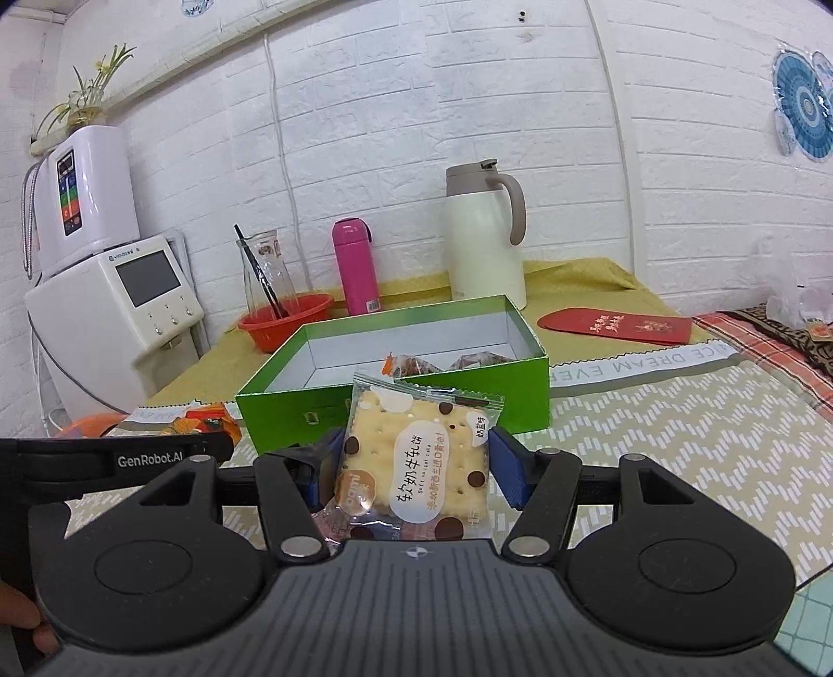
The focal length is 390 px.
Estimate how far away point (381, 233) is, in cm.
72.0
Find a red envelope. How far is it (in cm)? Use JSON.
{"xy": [660, 330], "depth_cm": 44.4}
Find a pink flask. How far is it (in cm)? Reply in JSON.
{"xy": [351, 234], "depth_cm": 64.3}
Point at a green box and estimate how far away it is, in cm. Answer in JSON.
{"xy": [299, 393], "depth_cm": 31.2}
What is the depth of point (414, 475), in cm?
12.3
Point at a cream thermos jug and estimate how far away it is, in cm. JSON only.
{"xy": [484, 215], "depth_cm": 58.3}
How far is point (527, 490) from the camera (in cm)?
9.3
